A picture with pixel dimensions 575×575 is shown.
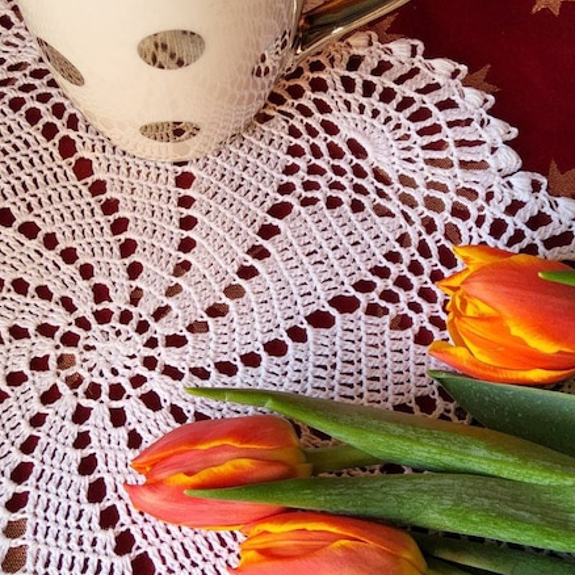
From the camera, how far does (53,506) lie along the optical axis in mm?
360

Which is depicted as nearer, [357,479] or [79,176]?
[357,479]

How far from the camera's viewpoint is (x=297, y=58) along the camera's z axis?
413 millimetres

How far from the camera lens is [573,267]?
406 millimetres

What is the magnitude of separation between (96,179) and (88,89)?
0.17 feet

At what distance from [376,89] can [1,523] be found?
0.80ft

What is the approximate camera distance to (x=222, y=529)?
0.32 metres

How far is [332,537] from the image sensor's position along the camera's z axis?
0.30 meters

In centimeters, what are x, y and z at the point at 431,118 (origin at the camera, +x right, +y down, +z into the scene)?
(6, -7, 43)

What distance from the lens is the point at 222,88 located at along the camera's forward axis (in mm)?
381

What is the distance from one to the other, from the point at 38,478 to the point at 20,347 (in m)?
0.05

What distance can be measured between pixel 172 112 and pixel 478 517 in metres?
0.20

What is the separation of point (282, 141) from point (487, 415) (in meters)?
0.15

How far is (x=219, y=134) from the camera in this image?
41 centimetres

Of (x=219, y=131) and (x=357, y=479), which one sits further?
(x=219, y=131)

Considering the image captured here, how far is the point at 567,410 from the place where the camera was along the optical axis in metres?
0.34

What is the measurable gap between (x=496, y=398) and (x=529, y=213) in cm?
10

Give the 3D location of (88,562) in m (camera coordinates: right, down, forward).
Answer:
(-0.07, 0.10, 0.35)

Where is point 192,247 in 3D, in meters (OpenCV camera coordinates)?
(-0.04, -0.02, 0.41)

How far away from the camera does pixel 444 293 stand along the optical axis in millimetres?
388

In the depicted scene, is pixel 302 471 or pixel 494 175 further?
pixel 494 175
